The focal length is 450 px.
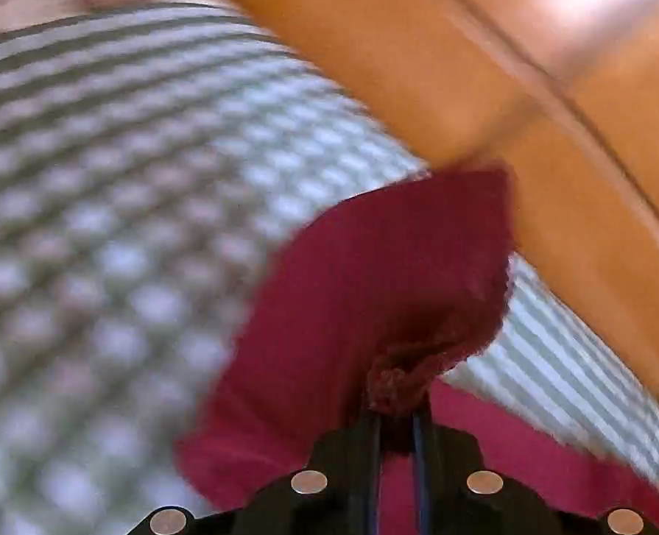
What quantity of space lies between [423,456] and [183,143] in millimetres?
240

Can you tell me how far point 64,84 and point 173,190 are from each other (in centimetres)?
10.8

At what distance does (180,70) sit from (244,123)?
6.7cm

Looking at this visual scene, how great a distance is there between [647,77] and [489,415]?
1.035ft

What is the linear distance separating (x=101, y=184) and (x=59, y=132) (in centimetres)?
4.5

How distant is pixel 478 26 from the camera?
1.168 feet

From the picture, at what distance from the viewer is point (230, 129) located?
295 millimetres

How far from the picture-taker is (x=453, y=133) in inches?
16.40

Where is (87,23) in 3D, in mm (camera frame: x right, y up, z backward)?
(-189, 183, -272)

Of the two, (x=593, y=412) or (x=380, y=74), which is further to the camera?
(x=380, y=74)

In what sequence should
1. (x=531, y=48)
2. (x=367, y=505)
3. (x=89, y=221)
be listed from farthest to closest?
1. (x=531, y=48)
2. (x=89, y=221)
3. (x=367, y=505)

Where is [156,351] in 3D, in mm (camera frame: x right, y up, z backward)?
(-76, -35, -186)

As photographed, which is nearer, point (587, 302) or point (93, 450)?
point (93, 450)

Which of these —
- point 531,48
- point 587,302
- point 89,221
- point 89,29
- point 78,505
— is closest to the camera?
point 78,505

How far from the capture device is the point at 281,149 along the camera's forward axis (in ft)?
1.025

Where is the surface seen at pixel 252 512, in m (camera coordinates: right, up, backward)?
(-0.014, -0.041, -0.068)

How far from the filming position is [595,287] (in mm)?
405

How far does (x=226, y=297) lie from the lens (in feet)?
0.729

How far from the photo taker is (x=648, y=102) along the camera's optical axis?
30.6cm

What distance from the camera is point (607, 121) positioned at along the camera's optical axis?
33.5 cm

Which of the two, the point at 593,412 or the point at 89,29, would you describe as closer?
the point at 89,29

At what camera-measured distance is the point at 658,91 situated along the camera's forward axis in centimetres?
29.7

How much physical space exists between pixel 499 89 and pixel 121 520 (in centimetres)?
42.3
